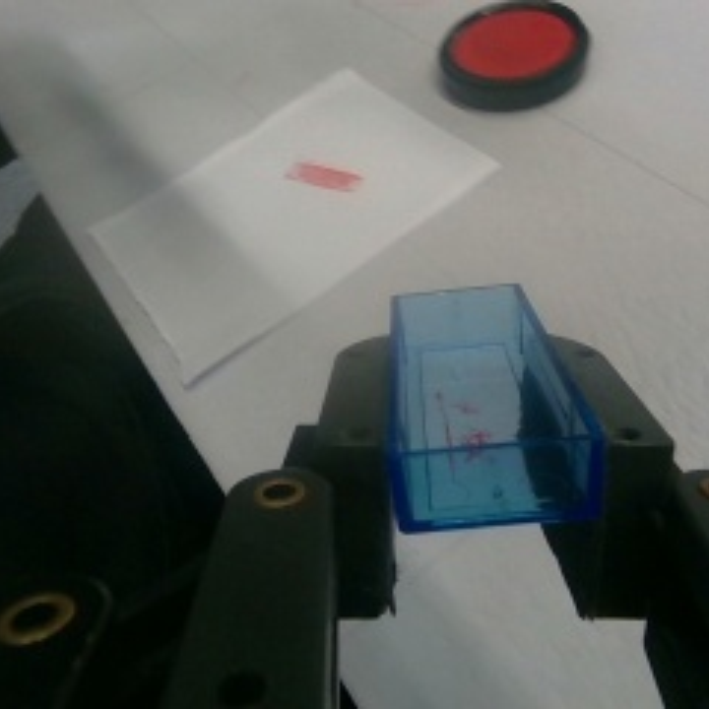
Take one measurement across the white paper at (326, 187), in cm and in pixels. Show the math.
Physical size: about 14.8 cm
Edges: (142, 304), (429, 122)
Size in pixels = sqrt((429 - 142)^2 + (304 - 122)^2) = 340 px
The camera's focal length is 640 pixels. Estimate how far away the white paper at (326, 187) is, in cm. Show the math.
Distance from the camera = focal length * physical size / size in pixels = 640 * 14.8 / 340 = 27.9 cm
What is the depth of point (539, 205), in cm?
25.3
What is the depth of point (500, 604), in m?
0.176
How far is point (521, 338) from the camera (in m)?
0.121
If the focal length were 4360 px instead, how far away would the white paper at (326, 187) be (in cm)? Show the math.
Distance from the camera = focal length * physical size / size in pixels = 4360 * 14.8 / 340 = 189.8 cm
